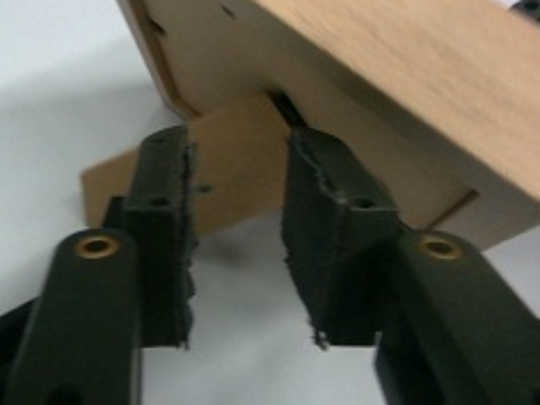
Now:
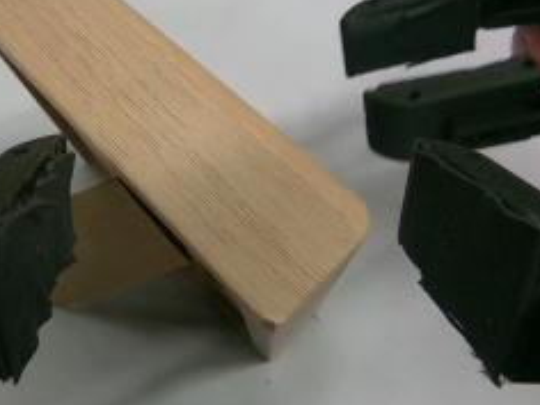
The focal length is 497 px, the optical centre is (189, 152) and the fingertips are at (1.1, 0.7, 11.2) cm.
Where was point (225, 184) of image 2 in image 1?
[466, 62]
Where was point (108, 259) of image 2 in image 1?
[239, 188]
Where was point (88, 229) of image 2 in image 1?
[215, 158]
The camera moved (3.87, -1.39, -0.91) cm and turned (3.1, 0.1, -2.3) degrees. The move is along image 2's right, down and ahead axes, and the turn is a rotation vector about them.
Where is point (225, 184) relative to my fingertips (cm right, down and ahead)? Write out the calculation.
Same point in image 1: (466, 62)
Lens distortion: small
With the camera's turn undone = (466, 62) rotated by (-3.1, -0.1, 2.3) degrees = (466, 101)
Disparity in x = 466 - 225 = 241 px
Pixels from centre = 466 - 189 = 277 px
Depth = (focal length * move right - pixels from centre * move ahead) / disparity = (497 * 3.87 - 277 * (-0.91)) / 241 = (1923.39 - (-252.07)) / 241 = 2175.46 / 241 = 9.0 cm
Right of the camera = (x - centre x) * depth / focal length = (225 - 189) * 9.0 / 497 = 0.7 cm
Down from the camera = (y - centre y) * depth / focal length = (184 - 152) * 9.0 / 497 = 0.6 cm
Offset = (right, down, depth) - fingertips = (0.7, 0.6, 9.0) - (1.1, 0.7, 11.2) = (-0.4, -0.1, -2.2) cm
Would the fingertips close on that exact spot? yes
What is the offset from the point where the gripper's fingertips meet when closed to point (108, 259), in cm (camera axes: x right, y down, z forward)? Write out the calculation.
Same point in image 1: (239, 188)
Lens distortion: small
With the camera's turn undone = (239, 188) rotated by (-3.1, -0.1, 2.3) degrees = (236, 217)
Disparity in x = 236 - 108 = 128 px
Pixels from centre = 236 - 189 = 47 px
Depth = (focal length * move right - pixels from centre * move ahead) / disparity = (497 * 3.87 - 47 * (-0.91)) / 128 = (1923.39 - (-42.77)) / 128 = 1966.16 / 128 = 15.4 cm
Right of the camera = (x - centre x) * depth / focal length = (108 - 189) * 15.4 / 497 = -2.5 cm
Down from the camera = (y - centre y) * depth / focal length = (259 - 152) * 15.4 / 497 = 3.3 cm
Offset = (right, down, depth) - fingertips = (-2.5, 3.3, 15.4) - (1.1, 0.7, 11.2) = (-3.6, 2.6, 4.2) cm
Would the fingertips close on that exact spot? no
